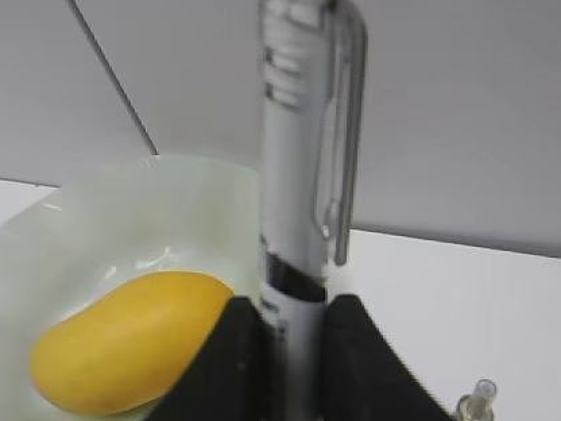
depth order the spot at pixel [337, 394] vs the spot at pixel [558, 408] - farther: spot at pixel [558, 408]
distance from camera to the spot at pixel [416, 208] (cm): 39.0
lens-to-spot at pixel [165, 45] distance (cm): 37.2
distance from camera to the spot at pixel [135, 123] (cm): 45.3
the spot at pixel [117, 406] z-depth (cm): 35.5
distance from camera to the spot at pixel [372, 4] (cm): 28.8
